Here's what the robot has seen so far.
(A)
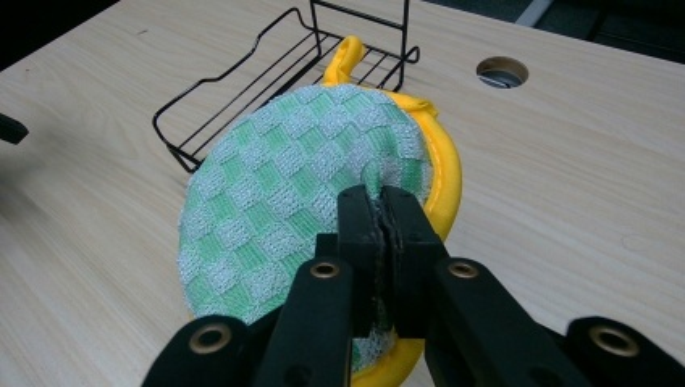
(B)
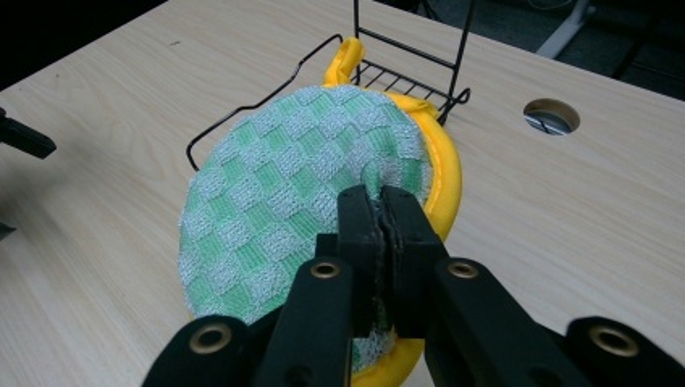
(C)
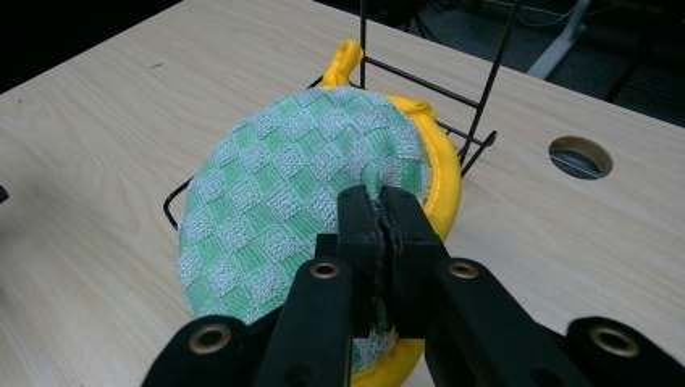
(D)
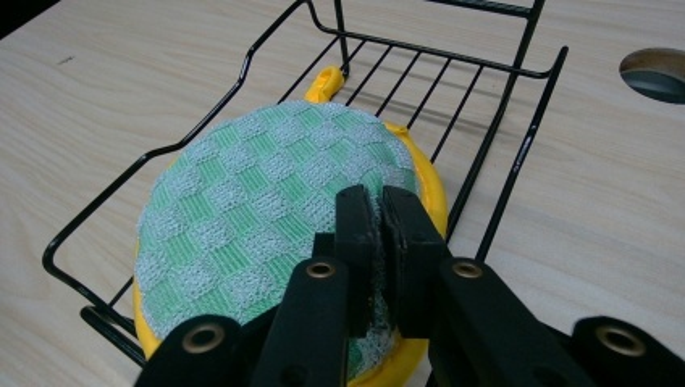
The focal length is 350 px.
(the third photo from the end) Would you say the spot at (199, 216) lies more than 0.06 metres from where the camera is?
yes

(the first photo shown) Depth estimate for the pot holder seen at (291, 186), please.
The distance from the camera to the pot holder seen at (291, 186) is 0.126 metres.

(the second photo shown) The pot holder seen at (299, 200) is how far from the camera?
From where the picture was taken, the pot holder seen at (299, 200) is about 0.122 metres away.

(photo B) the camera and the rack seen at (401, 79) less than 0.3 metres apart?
no

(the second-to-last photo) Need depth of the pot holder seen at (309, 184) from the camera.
From where the picture was taken, the pot holder seen at (309, 184) is about 0.123 metres away.

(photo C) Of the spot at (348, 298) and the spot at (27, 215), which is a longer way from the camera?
When the spot at (348, 298) and the spot at (27, 215) are compared by camera distance, the farther is the spot at (27, 215).

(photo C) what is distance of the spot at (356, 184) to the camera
The spot at (356, 184) is at a depth of 0.117 metres.

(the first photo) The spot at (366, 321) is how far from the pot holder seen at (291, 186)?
The pot holder seen at (291, 186) and the spot at (366, 321) are 0.061 metres apart.

